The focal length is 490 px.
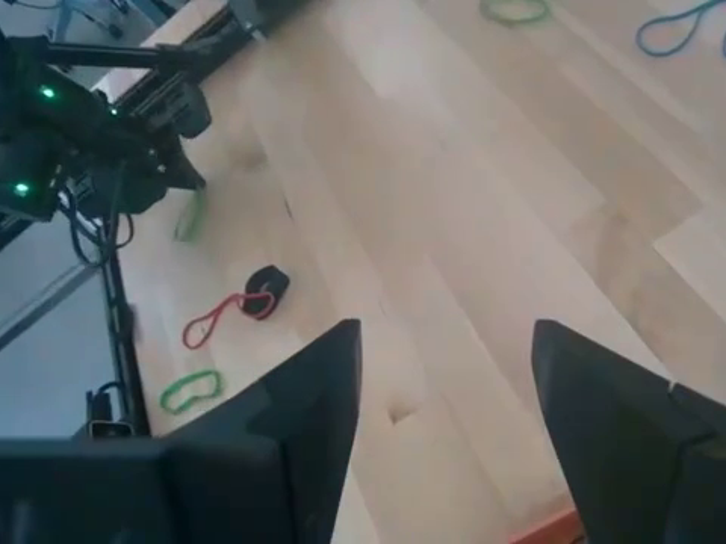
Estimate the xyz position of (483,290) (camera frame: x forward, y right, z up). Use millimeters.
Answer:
(388, 96, -15)

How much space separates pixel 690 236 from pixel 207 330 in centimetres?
43.8

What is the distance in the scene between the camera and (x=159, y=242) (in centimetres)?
60.6

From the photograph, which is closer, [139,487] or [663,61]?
[139,487]

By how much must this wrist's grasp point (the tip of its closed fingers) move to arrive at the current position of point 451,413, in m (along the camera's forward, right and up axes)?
(0.258, 0.048, -0.088)

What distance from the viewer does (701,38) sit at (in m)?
0.374

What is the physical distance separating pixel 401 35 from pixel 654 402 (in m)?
0.546

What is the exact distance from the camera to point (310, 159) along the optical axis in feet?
1.751

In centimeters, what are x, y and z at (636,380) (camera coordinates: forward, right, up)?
(7.5, 4.3, -1.7)

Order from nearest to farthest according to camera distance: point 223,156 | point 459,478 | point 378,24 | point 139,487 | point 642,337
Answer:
1. point 139,487
2. point 642,337
3. point 459,478
4. point 378,24
5. point 223,156

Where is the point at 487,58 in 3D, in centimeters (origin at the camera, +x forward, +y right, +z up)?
(46.9, 12.2, 20.8)

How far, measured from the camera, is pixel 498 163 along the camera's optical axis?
1.386ft

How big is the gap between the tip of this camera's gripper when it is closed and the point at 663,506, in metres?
0.053

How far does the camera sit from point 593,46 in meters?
0.418

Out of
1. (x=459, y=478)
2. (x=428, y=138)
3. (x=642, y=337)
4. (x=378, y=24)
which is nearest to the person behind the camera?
(x=642, y=337)

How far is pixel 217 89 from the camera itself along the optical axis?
0.665 m

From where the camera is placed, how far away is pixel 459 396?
368mm

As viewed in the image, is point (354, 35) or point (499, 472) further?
point (354, 35)

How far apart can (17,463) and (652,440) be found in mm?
68

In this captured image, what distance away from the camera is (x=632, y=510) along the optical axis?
67mm

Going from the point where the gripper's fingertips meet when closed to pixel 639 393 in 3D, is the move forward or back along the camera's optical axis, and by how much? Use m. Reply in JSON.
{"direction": "back", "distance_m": 0.039}

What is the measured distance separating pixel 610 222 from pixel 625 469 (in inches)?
13.08

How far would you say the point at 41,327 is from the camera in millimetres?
653

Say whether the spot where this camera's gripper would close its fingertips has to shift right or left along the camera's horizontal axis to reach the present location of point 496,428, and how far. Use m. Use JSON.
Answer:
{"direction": "right", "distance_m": 0.077}

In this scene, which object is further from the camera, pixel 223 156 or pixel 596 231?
pixel 223 156

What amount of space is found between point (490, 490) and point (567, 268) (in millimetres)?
170

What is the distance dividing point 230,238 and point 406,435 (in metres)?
0.296
